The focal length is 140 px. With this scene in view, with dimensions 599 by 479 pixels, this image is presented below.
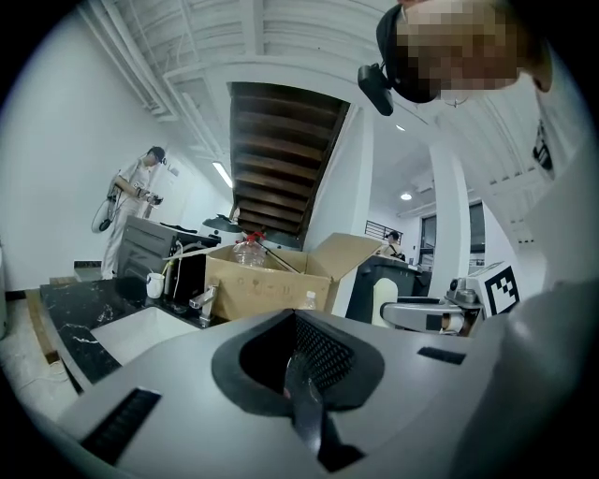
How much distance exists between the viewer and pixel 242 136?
5.108ft

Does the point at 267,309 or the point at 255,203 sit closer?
the point at 267,309

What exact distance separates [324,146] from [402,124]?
1.164 m

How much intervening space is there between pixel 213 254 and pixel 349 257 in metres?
0.645

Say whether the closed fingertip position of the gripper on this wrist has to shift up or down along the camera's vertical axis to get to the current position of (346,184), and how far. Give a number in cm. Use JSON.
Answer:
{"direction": "up", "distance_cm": 52.1}

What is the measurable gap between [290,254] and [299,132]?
1427mm

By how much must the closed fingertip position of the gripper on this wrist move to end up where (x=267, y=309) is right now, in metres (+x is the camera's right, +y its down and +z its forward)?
(-0.132, 0.233, 0.418)

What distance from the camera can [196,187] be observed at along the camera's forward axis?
2.855m

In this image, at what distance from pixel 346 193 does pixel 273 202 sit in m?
1.482

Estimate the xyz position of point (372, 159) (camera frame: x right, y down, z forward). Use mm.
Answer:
(565, -605, 922)

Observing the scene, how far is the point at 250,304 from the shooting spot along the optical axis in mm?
527

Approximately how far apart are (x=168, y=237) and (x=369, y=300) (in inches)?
53.08

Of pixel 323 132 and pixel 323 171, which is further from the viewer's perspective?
pixel 323 171

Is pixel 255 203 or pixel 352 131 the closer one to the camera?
pixel 352 131

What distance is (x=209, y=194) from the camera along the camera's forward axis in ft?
11.299

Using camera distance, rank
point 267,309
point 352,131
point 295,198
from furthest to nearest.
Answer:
point 295,198
point 352,131
point 267,309

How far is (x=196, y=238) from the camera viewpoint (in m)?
0.873

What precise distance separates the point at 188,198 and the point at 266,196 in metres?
2.027

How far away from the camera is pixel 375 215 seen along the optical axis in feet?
14.724

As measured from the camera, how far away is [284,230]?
2769mm

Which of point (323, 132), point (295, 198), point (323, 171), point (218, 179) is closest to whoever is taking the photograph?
point (323, 132)

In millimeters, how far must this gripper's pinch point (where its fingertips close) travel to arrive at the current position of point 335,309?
796

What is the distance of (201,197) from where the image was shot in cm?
316.2

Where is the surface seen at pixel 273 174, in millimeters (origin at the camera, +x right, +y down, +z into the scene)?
(-360, -956, 1975)

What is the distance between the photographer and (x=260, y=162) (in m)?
1.802

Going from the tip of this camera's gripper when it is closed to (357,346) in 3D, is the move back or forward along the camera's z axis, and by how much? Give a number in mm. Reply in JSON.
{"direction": "back", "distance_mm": 59}

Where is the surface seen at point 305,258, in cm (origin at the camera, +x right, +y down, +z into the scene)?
(6.1, 16.1, 111.3)
